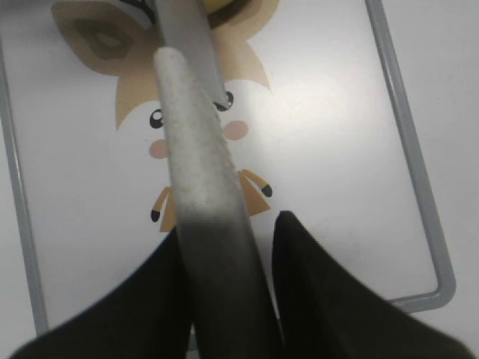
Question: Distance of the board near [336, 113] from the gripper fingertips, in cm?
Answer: 10.7

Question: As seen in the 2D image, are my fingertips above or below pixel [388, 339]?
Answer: above

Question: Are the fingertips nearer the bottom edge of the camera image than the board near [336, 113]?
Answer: yes

